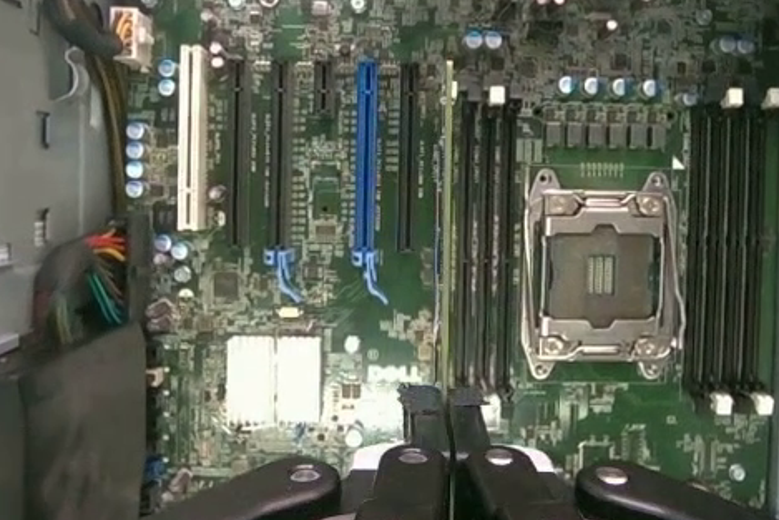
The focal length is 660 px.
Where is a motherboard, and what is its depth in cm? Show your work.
Pixel: (455, 180)
Opposite edges: (151, 217), (774, 223)
Span in pixels = √((774 - 151)² + (223 - 217)²) = 623 px
Physical span ≈ 30.7 cm
Distance = focal length · physical span / span in pixels = 660 · 30.7 / 623 = 32.5 cm
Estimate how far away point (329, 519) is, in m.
0.096
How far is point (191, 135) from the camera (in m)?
0.302
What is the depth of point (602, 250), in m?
0.320
